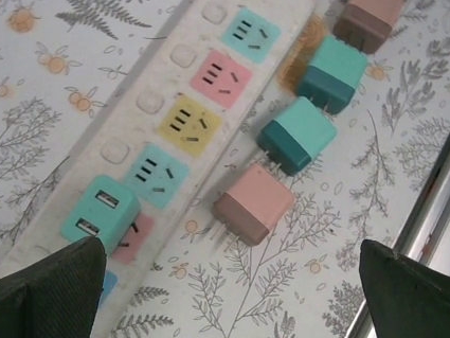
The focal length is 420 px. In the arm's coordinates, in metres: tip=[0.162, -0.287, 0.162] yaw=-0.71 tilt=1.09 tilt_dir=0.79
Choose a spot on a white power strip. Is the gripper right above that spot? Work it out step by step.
White power strip: pixel (184, 108)
Going straight down, the gripper lands at: (202, 267)
Gap right in the image ≈ -0.016 m
Gap up in the image ≈ 0.106 m
Image right, in the arm's axes = (cos(yaw), sin(yaw)) = (cos(-0.71), sin(-0.71)) = (0.758, -0.652)
Image up, in the arm's axes = (-sin(yaw), cos(yaw)) = (0.652, 0.758)
Move = gap right × image right + gap up × image up = -0.016 × (0.758, -0.652) + 0.106 × (0.652, 0.758) = (0.057, 0.091) m
Goal = tip + move = (0.162, -0.287) + (0.057, 0.091) = (0.219, -0.196) m
Length of the move = √(0.057² + 0.091²) = 0.107 m
Lined up (within 0.02 m)? 0.107 ≥ 0.02, so no
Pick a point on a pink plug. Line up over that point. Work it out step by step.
Pink plug: pixel (253, 207)
Going straight down, the gripper lands at: (202, 267)
Gap right in the image ≈ 0.032 m
Gap up in the image ≈ 0.039 m
Image right, in the arm's axes = (cos(yaw), sin(yaw)) = (cos(-0.71), sin(-0.71)) = (0.758, -0.652)
Image up, in the arm's axes = (-sin(yaw), cos(yaw)) = (0.652, 0.758)
Move = gap right × image right + gap up × image up = 0.032 × (0.758, -0.652) + 0.039 × (0.652, 0.758) = (0.050, 0.009) m
Goal = tip + move = (0.162, -0.287) + (0.050, 0.009) = (0.212, -0.278) m
Length of the move = √(0.050² + 0.009²) = 0.051 m
Lined up before the move (within 0.02 m)? 0.051 ≥ 0.02, so no
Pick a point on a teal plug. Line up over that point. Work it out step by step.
Teal plug: pixel (335, 69)
Going straight down, the gripper lands at: (202, 267)
Gap right in the image ≈ 0.095 m
Gap up in the image ≈ 0.146 m
Image right, in the arm's axes = (cos(yaw), sin(yaw)) = (cos(-0.71), sin(-0.71)) = (0.758, -0.652)
Image up, in the arm's axes = (-sin(yaw), cos(yaw)) = (0.652, 0.758)
Move = gap right × image right + gap up × image up = 0.095 × (0.758, -0.652) + 0.146 × (0.652, 0.758) = (0.167, 0.049) m
Goal = tip + move = (0.162, -0.287) + (0.167, 0.049) = (0.329, -0.238) m
Length of the move = √(0.167² + 0.049²) = 0.174 m
Lined up before the move (within 0.02 m)? 0.174 ≥ 0.02, so no
